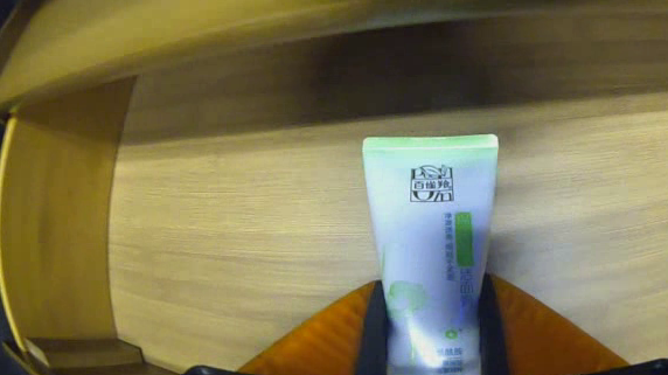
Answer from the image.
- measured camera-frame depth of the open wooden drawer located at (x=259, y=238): 9.1 in
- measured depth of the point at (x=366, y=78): 9.3 in
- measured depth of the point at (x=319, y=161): 9.1 in
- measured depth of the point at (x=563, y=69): 7.8 in
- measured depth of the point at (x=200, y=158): 10.2 in
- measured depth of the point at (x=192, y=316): 9.0 in
